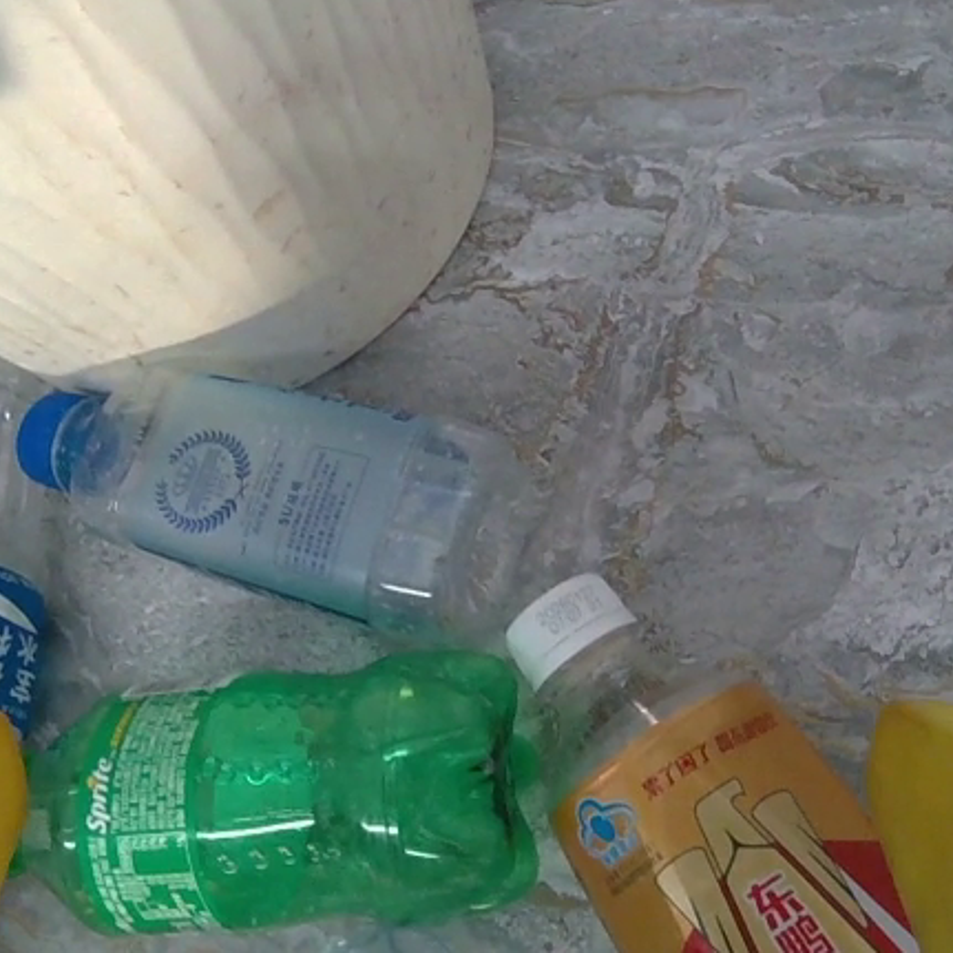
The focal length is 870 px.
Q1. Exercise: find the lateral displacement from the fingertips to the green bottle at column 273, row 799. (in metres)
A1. 0.037 metres to the left

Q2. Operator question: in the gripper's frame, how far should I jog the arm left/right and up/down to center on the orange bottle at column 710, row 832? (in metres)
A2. 0.052 metres to the right, then 0.069 metres down

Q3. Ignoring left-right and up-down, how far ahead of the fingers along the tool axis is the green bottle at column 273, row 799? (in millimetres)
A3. roughly 68 millimetres

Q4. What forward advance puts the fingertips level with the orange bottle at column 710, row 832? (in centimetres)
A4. roughly 4.6 centimetres

